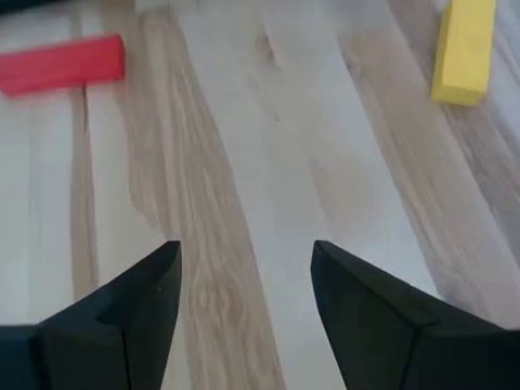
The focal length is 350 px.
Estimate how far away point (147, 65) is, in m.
0.252
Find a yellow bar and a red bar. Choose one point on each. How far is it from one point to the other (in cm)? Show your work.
Yellow bar: at (467, 49), depth ≈ 20.7 cm
Red bar: at (60, 63), depth ≈ 24.7 cm
Gap in the image plane ≈ 26.0 cm
Depth gap = 24.7 - 20.7 = 4.0 cm
Distance = √(gap in the image plane² + depth gap²) = √(26.0² + 4.0²) = 26.3 cm
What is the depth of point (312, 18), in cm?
24.8
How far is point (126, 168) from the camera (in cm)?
22.6
